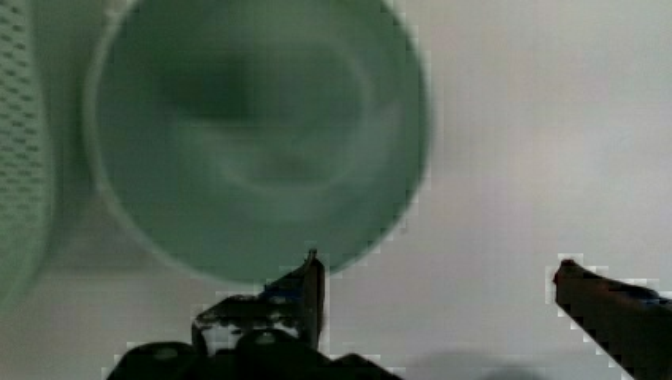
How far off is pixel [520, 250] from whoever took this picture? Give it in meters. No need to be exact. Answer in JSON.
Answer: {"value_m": 0.27}
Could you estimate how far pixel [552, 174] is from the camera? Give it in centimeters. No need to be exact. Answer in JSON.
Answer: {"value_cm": 27}
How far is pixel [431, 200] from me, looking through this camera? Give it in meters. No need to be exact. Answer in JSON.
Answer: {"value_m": 0.27}
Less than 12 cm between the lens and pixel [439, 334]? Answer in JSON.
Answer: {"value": false}
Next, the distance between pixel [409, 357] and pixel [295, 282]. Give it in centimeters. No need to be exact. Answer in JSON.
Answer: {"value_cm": 16}
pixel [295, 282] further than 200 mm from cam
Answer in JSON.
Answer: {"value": false}
